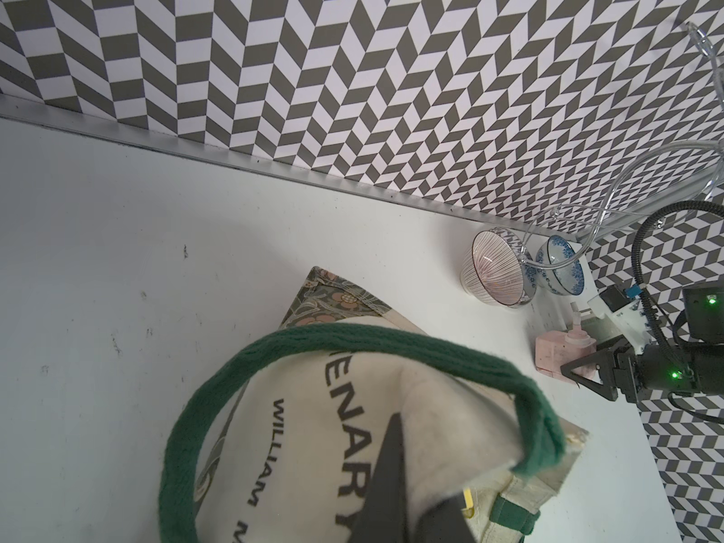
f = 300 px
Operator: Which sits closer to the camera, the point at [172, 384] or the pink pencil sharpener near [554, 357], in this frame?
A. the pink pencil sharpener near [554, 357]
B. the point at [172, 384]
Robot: B
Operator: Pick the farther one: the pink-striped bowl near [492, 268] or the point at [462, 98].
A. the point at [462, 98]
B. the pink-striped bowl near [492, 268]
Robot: B
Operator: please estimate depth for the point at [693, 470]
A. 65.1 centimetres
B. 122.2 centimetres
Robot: A
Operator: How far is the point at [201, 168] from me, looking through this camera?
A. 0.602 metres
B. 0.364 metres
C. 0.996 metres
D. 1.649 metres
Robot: B
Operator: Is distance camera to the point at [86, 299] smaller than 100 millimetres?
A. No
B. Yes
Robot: A
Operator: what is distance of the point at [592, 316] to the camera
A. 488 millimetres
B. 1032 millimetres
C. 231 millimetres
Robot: A
